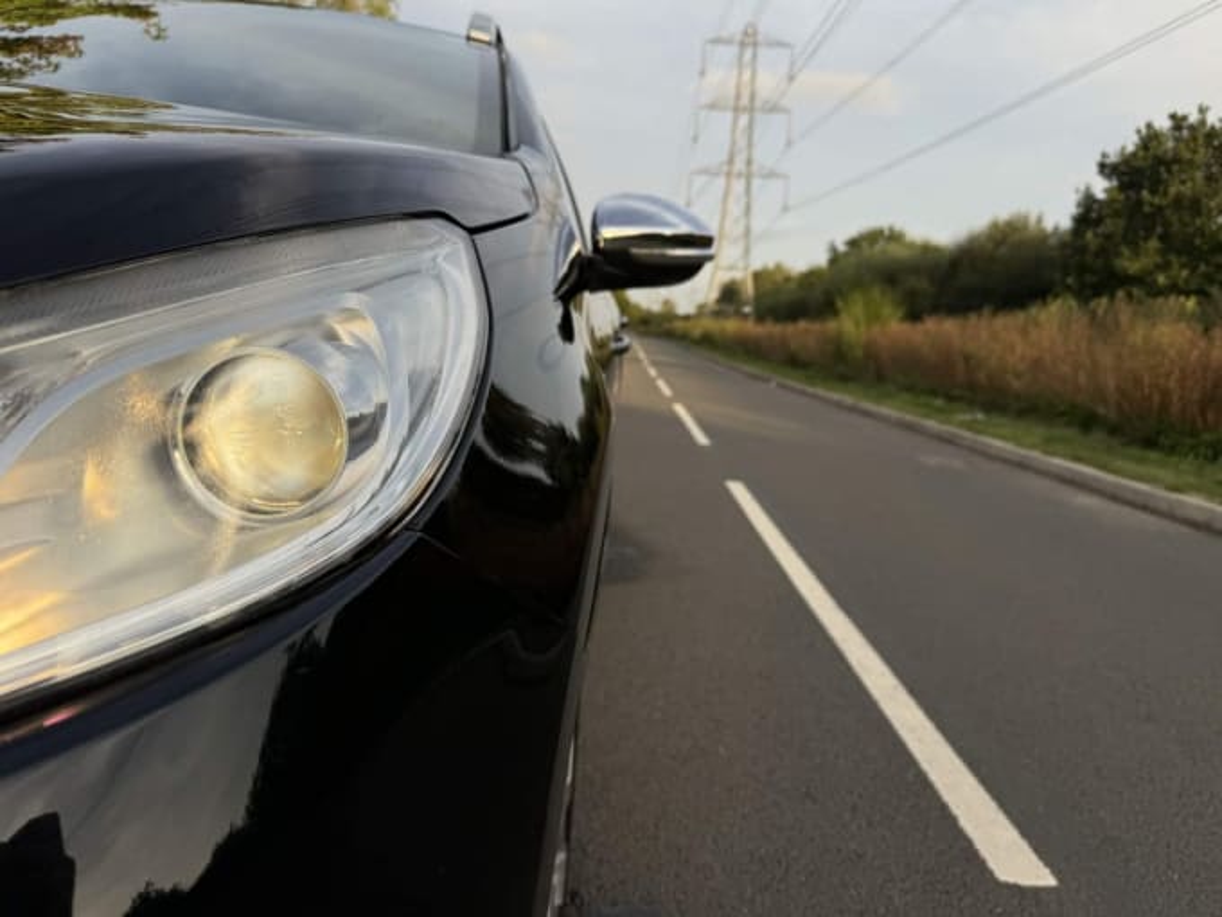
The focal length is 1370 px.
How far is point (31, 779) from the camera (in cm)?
140.7
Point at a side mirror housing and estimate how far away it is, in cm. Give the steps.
Location: (646, 243)
Endpoints: (593, 247), (712, 238)
Apparent span = √((712 − 593)² + (247 − 238)²) = 119 px
True span ≈ 22.0 cm
Depth = focal length × true span ÷ apparent span = 1370 × 22.0 ÷ 119 = 253.3 cm
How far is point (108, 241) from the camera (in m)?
1.512
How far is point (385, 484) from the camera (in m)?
1.575
